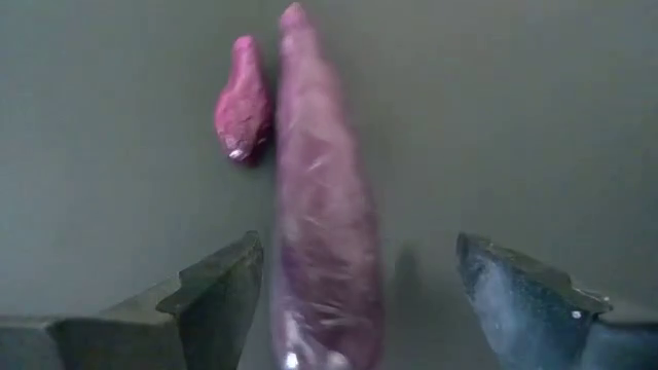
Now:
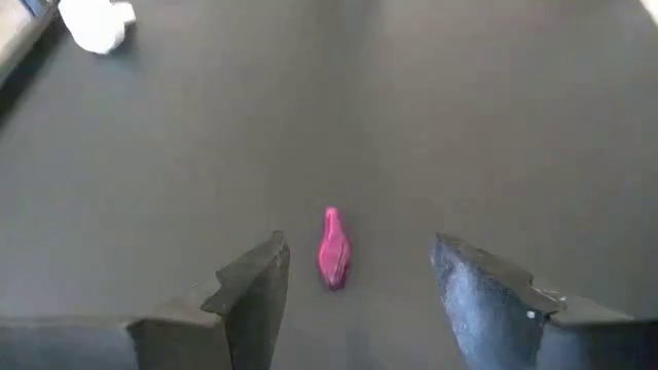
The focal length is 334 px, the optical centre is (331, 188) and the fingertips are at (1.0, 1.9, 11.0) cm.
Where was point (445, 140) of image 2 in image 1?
out of view
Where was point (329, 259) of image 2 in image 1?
[232, 118]
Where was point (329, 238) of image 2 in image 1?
[237, 88]
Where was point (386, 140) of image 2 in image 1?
out of view
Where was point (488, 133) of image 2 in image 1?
out of view
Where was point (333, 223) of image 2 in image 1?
[246, 63]
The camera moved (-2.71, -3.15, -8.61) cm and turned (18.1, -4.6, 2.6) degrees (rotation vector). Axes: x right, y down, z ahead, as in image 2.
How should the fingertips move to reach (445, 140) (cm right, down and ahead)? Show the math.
Same point in image 1: out of view, so can't triangulate
Estimated depth ≈ 30.2 cm
Right of the camera = (x - centre x) · depth / focal length = (445 - 331) · 30.2 / 334 = 10.3 cm
Down from the camera = (y - centre y) · depth / focal length = (140 - 188) · 30.2 / 334 = -4.3 cm
From the fingertips = (right, down, depth) - fingertips = (10.3, -4.3, 30.2) - (1.0, 1.9, 11.0) = (9.3, -6.2, 19.2) cm
Between the fingers? no
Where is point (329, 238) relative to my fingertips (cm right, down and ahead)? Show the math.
Same point in image 1: (237, 88)
Lens distortion: small
With the camera's turn undone = (237, 88) rotated by (-18.1, 4.6, -2.6) degrees = (267, 201)
Disparity in x = 267 - 329 = -62 px
Pixels from centre = 267 - 331 = -64 px
Depth = (focal length · move right - pixels from centre · move ahead) / disparity = (334 · (-2.71) - (-64) · (-8.61)) / (-62) = (-905.14 - 551.04) / (-62) = -1456.18 / (-62) = 23.5 cm
Right of the camera = (x - centre x) · depth / focal length = (329 - 331) · 23.5 / 334 = -0.1 cm
Down from the camera = (y - centre y) · depth / focal length = (238 - 188) · 23.5 / 334 = 3.5 cm
From the fingertips = (right, down, depth) - fingertips = (-0.1, 3.5, 23.5) - (1.0, 1.9, 11.0) = (-1.1, 1.6, 12.5) cm
Between the fingers? no
